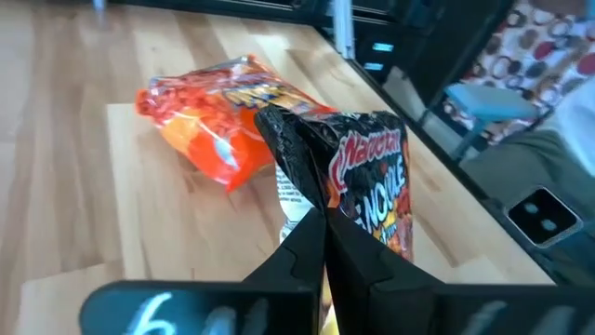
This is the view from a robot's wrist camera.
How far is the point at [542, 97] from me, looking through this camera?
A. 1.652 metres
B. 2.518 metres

A

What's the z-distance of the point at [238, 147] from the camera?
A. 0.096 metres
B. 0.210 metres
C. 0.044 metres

B

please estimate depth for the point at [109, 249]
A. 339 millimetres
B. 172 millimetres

B

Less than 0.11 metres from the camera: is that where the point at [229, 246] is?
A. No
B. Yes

A

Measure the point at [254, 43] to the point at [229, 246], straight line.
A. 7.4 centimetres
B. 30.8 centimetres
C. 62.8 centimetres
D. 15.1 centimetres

B

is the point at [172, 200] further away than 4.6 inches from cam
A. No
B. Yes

B

